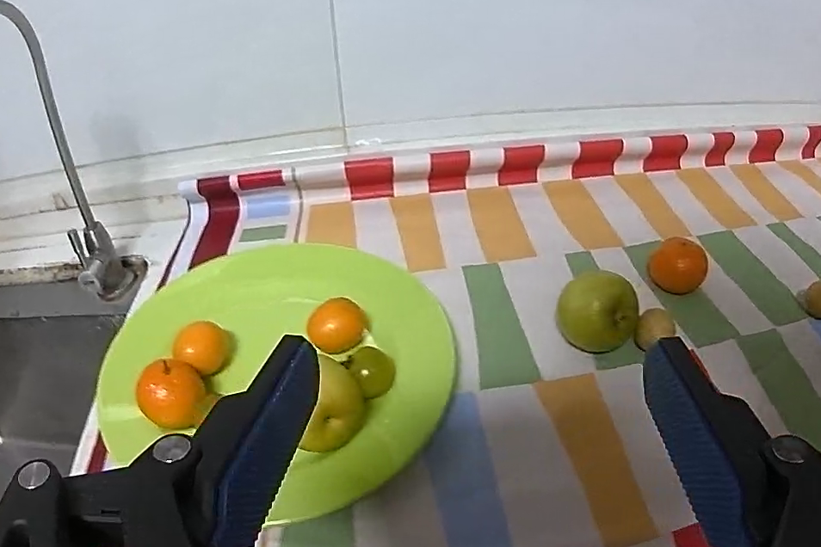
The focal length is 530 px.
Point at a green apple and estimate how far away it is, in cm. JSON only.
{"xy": [599, 310], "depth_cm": 28.6}
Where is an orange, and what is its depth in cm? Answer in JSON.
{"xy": [675, 267], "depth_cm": 34.2}
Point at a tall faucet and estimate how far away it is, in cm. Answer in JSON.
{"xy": [107, 274], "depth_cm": 35.5}
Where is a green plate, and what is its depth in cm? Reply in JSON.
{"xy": [260, 294], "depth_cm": 33.9}
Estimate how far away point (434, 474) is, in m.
0.237
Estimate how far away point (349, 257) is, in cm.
36.1
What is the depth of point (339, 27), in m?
0.403
